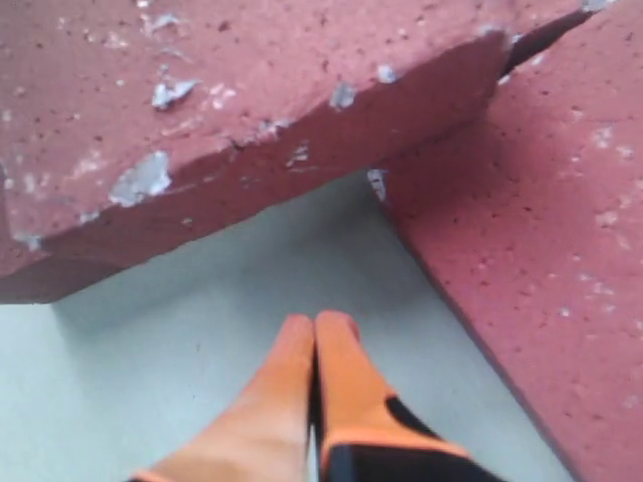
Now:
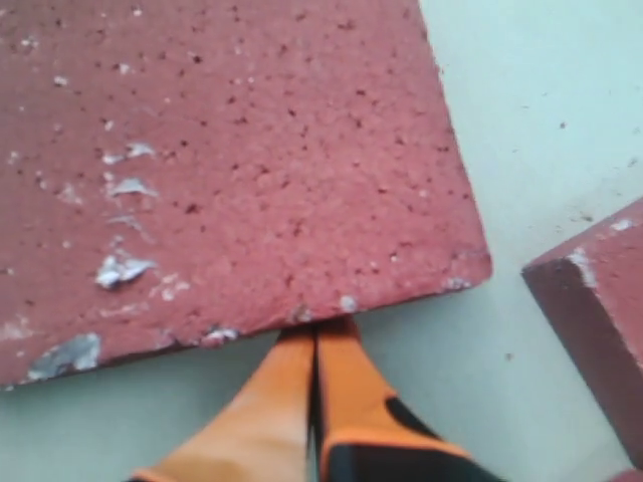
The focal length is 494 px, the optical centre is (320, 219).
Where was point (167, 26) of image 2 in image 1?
out of view
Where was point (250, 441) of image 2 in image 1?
on the gripper
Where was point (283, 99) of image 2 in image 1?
out of view
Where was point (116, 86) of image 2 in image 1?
out of view
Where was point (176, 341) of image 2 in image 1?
moved
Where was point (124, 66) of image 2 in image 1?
out of view
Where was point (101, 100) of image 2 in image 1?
out of view
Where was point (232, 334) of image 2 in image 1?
moved
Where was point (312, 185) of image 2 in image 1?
out of view
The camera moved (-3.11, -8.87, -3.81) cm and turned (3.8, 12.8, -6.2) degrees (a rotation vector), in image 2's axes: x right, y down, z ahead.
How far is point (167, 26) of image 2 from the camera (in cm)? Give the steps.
Same point in image 1: out of view, so can't triangulate
Depth by eye: about 10.9 cm
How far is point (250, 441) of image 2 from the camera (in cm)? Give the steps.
Same point in image 1: it moves with the camera, so can't triangulate
Depth by eye: about 6.7 cm
